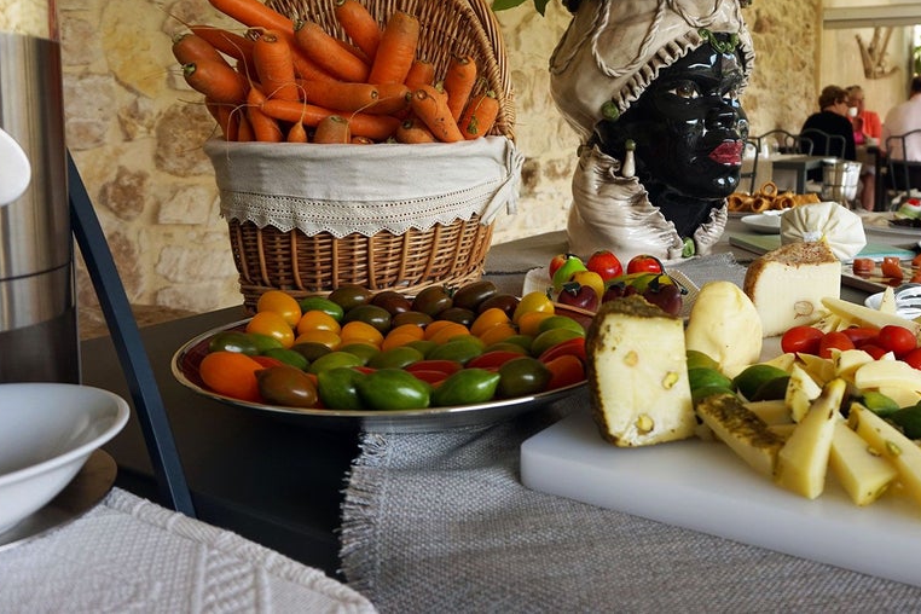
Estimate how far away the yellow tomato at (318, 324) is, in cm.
81.7
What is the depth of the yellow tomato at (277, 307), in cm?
84.0
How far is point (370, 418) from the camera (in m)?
0.621
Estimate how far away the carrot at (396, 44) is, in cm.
118.3
